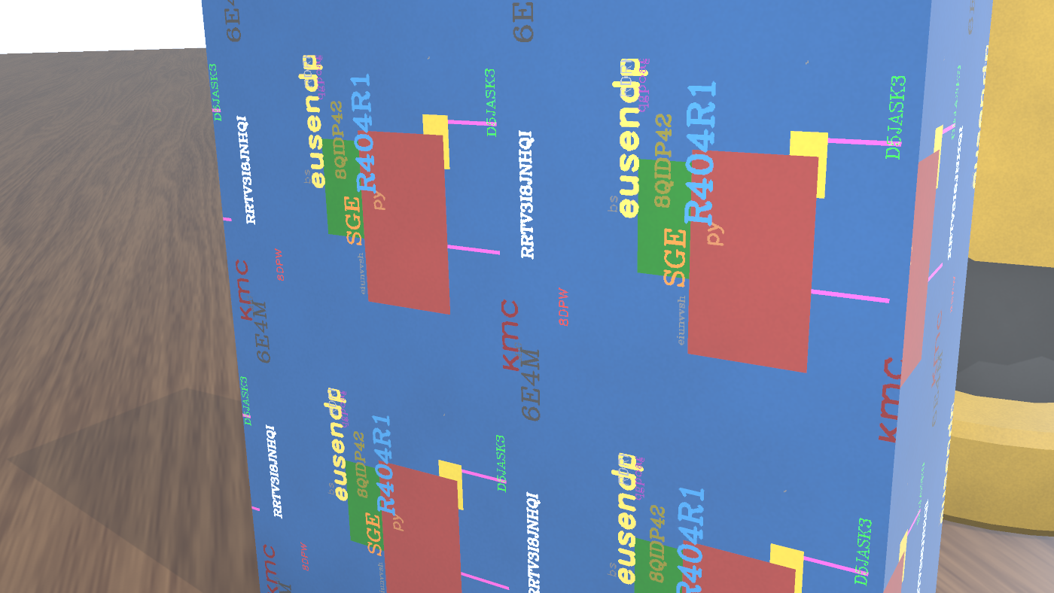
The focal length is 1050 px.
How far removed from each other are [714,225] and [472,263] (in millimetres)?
55

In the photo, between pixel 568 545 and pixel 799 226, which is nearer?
pixel 799 226

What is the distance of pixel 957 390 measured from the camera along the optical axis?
35.4 cm

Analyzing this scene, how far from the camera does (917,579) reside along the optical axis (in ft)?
0.72

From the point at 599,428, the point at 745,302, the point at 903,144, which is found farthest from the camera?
the point at 599,428

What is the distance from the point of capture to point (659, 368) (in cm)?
20.0

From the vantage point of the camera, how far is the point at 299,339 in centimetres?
25.0

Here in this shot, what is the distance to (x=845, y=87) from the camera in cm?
16.9

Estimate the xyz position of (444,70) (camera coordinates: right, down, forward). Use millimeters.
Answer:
(-17, -45, 209)

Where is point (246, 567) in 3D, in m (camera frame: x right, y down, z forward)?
(-0.086, 0.083, 0.320)

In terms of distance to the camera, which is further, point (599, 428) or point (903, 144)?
point (599, 428)

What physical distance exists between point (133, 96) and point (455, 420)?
2.06 m

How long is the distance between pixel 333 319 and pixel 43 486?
0.20m

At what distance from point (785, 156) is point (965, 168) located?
0.168ft

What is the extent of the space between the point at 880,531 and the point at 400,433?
10.7 cm

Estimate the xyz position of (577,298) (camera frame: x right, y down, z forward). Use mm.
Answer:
(10, 0, 206)

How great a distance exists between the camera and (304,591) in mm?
271

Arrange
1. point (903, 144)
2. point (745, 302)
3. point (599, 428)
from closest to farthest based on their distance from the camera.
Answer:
point (903, 144), point (745, 302), point (599, 428)

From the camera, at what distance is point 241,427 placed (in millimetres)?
427

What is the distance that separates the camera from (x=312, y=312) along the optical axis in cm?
24.5

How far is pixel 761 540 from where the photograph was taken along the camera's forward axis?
19.7 cm
